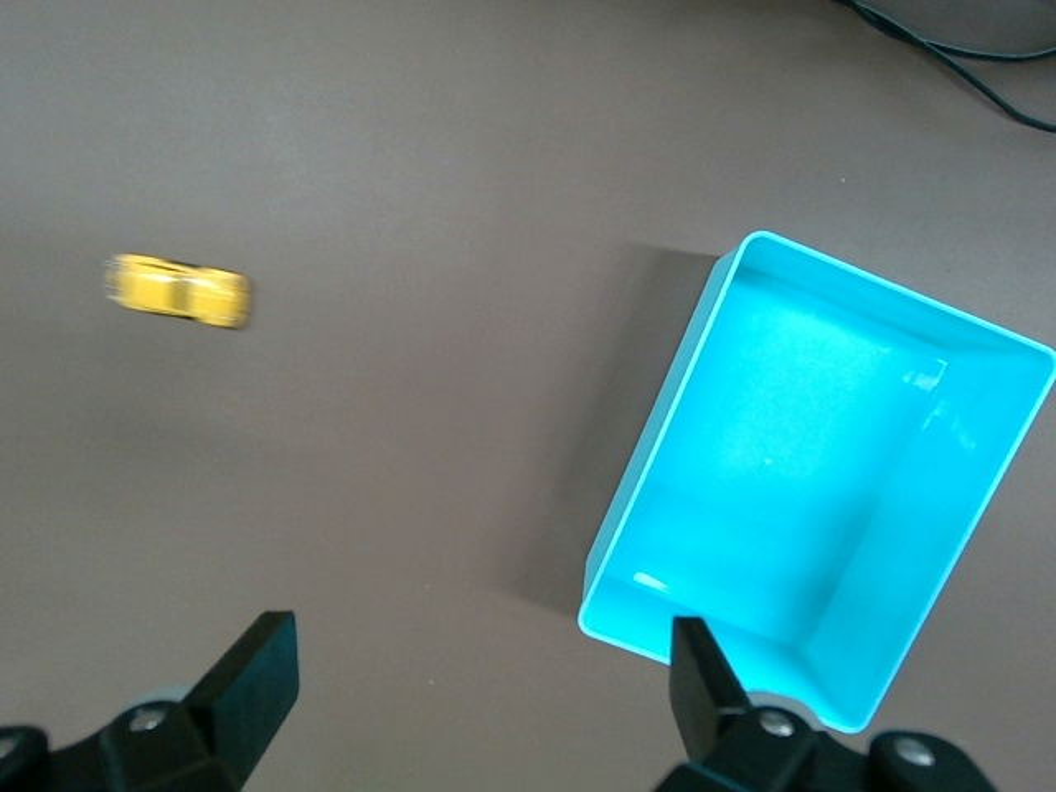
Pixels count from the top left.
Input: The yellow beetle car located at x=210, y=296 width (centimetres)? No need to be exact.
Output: Around 5 centimetres.
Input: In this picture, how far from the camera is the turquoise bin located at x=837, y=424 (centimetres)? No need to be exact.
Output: Around 56 centimetres.
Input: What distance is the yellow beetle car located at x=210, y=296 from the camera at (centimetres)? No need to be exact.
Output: Around 55 centimetres.
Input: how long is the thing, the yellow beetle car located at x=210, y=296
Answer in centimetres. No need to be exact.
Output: Around 13 centimetres.
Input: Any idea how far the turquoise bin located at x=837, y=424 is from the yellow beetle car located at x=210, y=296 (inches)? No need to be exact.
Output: Around 22 inches.
